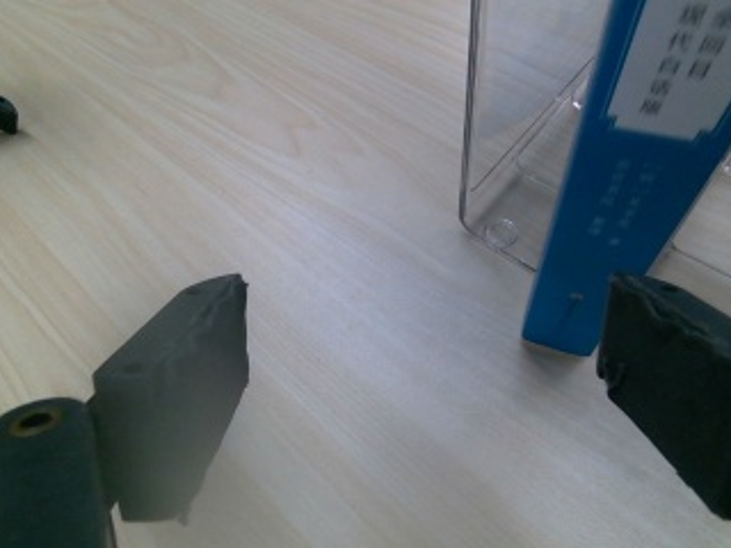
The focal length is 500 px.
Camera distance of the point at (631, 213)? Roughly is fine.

12 cm

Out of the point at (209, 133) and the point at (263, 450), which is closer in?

the point at (263, 450)

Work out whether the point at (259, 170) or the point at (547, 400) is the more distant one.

the point at (259, 170)

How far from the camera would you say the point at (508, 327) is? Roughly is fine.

21 cm

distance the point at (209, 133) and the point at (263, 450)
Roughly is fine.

19 cm

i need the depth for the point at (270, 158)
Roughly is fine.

28 cm

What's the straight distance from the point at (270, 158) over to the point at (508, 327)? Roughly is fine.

16 cm

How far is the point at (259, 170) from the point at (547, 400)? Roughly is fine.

19 cm

